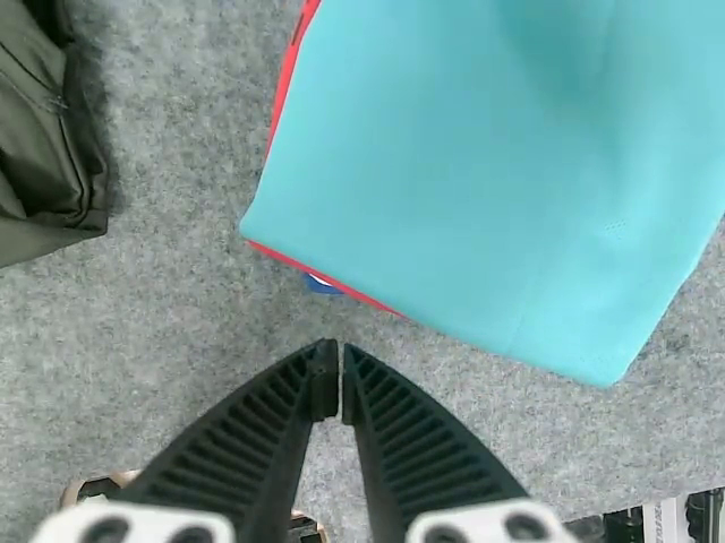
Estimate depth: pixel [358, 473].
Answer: Roughly 279 mm.
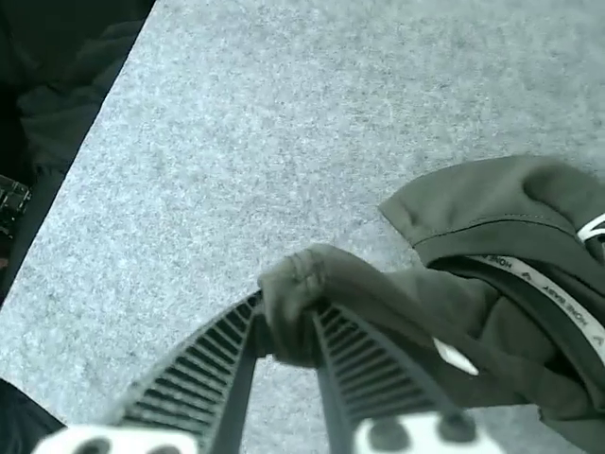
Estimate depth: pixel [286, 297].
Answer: Roughly 124 mm.
